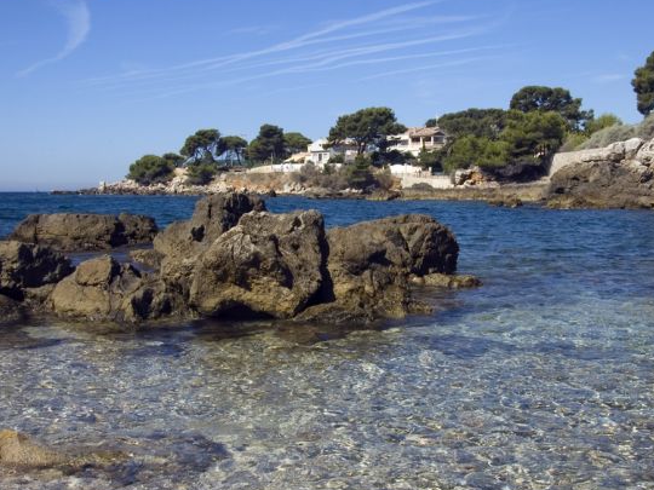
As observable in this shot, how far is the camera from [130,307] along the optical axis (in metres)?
13.9

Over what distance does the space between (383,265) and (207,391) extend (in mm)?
9422

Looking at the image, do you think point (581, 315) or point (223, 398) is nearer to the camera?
point (223, 398)

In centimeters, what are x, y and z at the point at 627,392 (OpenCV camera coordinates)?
(389, 191, 907)

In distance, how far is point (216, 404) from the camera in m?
8.73

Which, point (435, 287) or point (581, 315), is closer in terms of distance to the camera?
point (581, 315)

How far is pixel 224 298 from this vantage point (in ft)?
46.1

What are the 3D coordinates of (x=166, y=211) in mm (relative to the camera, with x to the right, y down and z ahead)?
(-14922, -3167, 66904)

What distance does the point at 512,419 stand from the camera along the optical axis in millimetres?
8071

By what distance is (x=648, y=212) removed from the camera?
54.9 meters

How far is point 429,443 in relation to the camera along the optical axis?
7339mm

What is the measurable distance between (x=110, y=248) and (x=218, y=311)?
53.7 ft

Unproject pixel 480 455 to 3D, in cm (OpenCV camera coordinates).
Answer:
(152, 209, 703)

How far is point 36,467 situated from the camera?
6.70 m

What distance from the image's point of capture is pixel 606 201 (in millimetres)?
64090

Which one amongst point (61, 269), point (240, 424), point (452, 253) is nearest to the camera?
point (240, 424)

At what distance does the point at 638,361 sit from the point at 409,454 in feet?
17.4

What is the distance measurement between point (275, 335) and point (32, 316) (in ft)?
17.8

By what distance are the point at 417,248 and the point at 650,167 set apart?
52773 millimetres

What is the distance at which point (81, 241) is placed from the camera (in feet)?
95.9

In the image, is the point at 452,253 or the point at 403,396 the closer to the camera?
the point at 403,396

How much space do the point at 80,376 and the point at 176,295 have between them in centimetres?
490

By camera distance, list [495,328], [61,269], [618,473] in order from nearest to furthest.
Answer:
1. [618,473]
2. [495,328]
3. [61,269]
